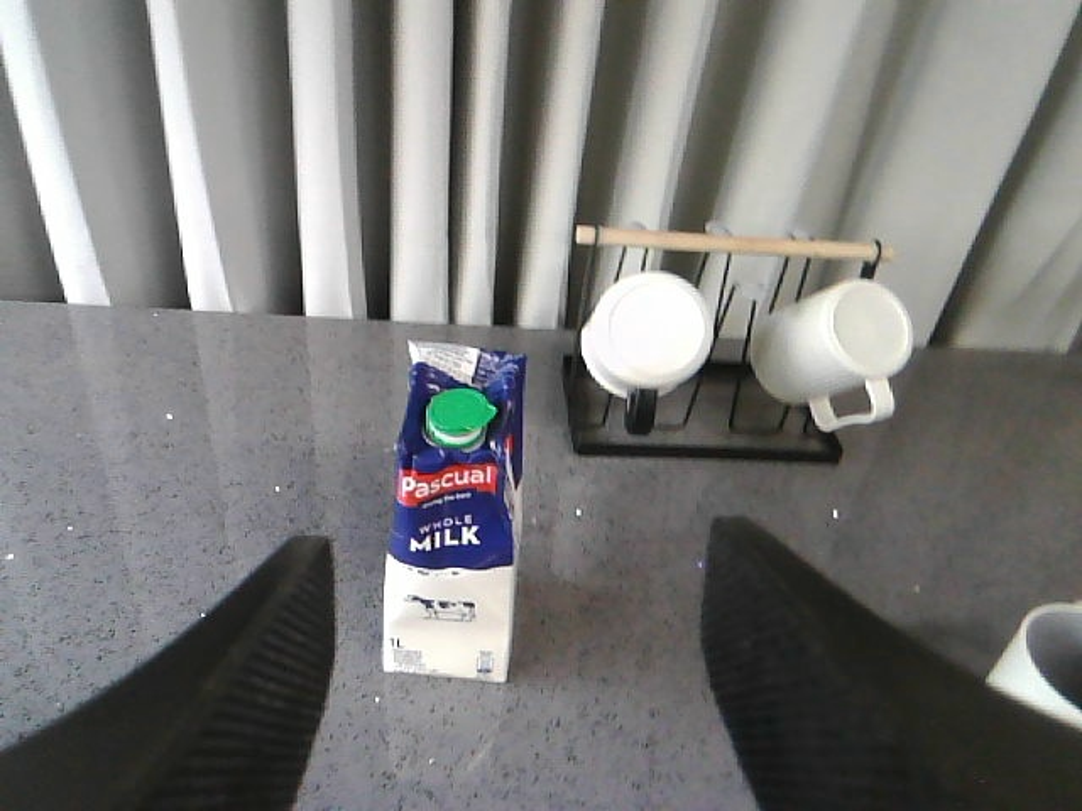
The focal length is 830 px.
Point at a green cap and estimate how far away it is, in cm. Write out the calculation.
Location: (460, 413)
Opposite edges: (439, 445), (474, 389)
Size in the image = sqrt((474 - 439)^2 + (445 - 389)^2) = 66 px
True size ≈ 3.3 cm
Depth = focal length * true size / size in the image = 830 * 3.3 / 66 = 41.5 cm
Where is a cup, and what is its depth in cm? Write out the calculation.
Location: (842, 338)
Opposite edges: (772, 393), (911, 327)
Size in the image = sqrt((911 - 772)^2 + (393 - 327)^2) = 154 px
True size ≈ 11.6 cm
Depth = focal length * true size / size in the image = 830 * 11.6 / 154 = 62.5 cm
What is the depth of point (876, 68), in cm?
72.2
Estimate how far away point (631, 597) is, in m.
0.573
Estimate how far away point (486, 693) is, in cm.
50.1
